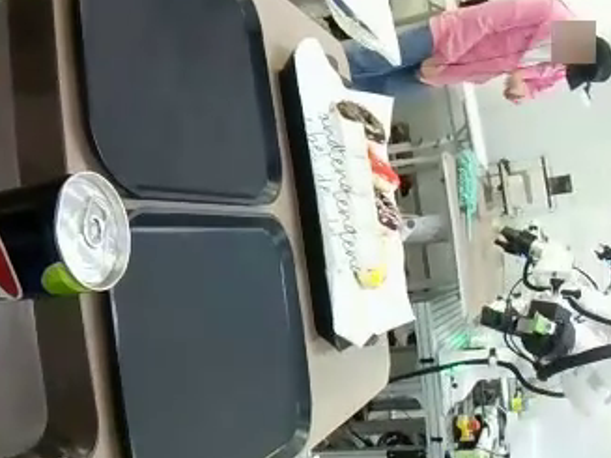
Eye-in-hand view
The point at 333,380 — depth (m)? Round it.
Approximately 0.86 m.
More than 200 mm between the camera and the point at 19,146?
Yes.
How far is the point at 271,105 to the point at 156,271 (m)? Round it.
My estimate is 0.32 m.
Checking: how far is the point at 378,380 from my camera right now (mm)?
The depth is 1043 mm.
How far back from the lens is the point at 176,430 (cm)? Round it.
Its depth is about 51 cm.
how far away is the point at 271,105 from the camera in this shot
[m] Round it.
I'd estimate 0.78 m.
